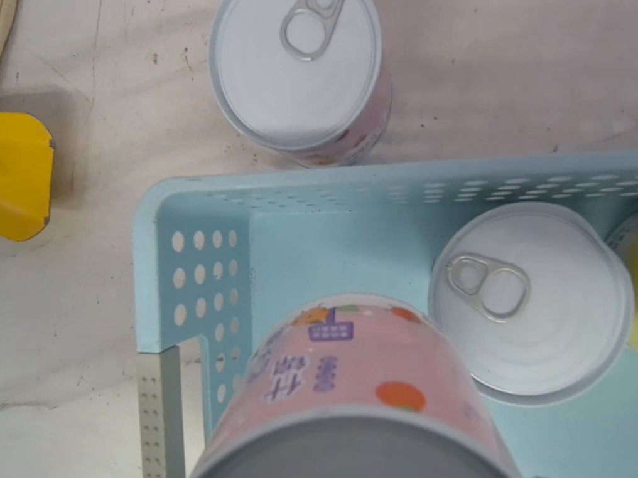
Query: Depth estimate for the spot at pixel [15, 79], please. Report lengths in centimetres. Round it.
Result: 29
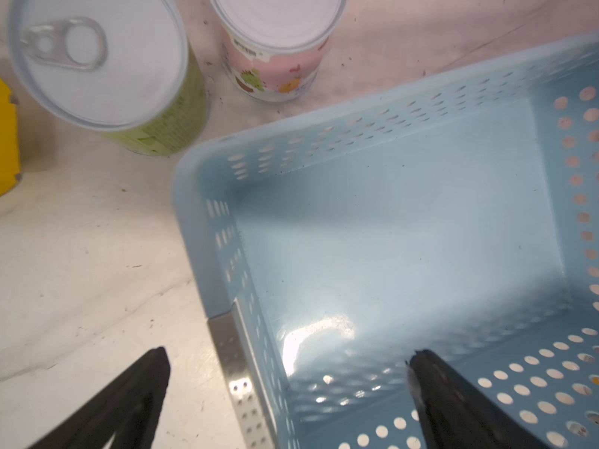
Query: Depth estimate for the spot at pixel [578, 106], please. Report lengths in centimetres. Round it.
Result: 20
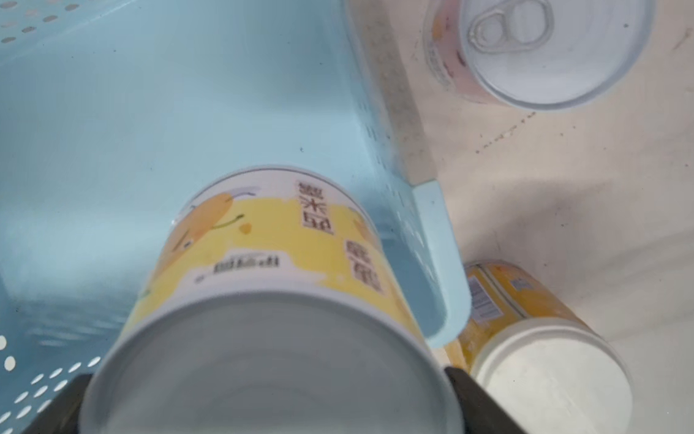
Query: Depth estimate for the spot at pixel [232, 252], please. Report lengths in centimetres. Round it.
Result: 8
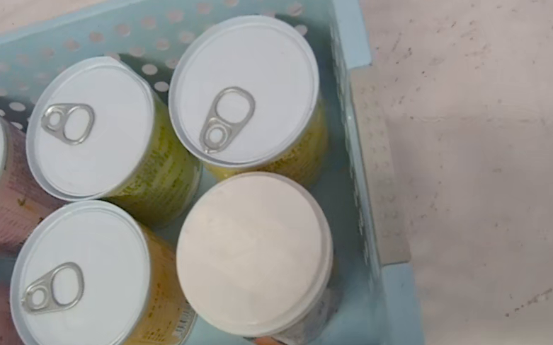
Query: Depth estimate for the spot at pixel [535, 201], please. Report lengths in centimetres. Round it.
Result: 25
